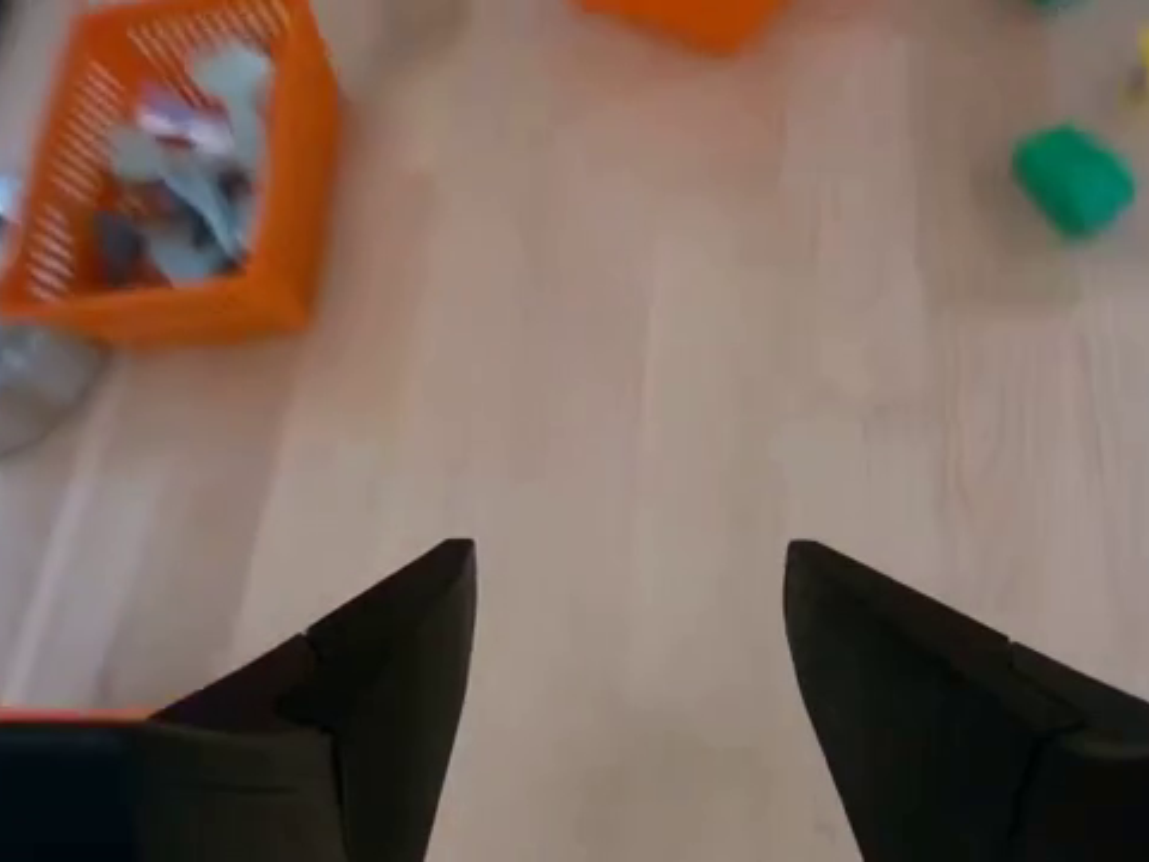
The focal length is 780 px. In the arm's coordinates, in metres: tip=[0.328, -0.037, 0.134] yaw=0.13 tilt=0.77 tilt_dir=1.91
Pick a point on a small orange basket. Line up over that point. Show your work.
Small orange basket: pixel (135, 39)
Spot straight below the gripper: (685, 681)
Offset right in the picture ~ -0.221 m
Offset up in the picture ~ 0.275 m
Picture right, in the arm's axes = (cos(yaw), sin(yaw)) = (cos(0.13), sin(0.13)) = (0.992, 0.130)
Picture up, in the arm's axes = (-sin(yaw), cos(yaw)) = (-0.130, 0.992)
Move = offset right * picture right + offset up * picture up = -0.221 * (0.992, 0.130) + 0.275 * (-0.130, 0.992) = (-0.255, 0.244) m
New position = tip + move = (0.328, -0.037) + (-0.255, 0.244) = (0.073, 0.207) m
Distance to move = sqrt((-0.255)**2 + 0.244**2) = 0.353 m
Lined up before the move (within 0.02 m)? 0.353 >= 0.02, so no
